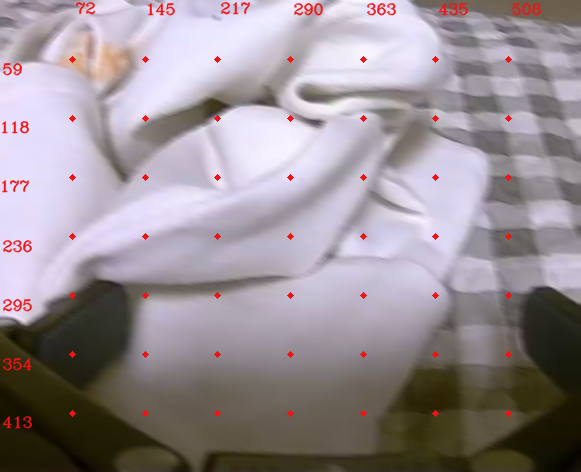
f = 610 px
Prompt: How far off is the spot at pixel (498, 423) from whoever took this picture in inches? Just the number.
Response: 6.4

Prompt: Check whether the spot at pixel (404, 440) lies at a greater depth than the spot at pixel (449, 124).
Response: No.

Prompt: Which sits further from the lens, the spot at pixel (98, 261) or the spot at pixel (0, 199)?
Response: spot at pixel (0, 199)

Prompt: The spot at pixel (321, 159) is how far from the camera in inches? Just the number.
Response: 5.7

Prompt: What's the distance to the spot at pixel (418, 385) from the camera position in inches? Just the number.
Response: 6.8

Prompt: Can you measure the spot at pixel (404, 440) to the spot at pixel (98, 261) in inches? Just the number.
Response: 3.6

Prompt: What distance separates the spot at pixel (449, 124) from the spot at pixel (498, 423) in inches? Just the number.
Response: 5.8

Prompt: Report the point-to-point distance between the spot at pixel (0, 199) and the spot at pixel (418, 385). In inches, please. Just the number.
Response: 5.1

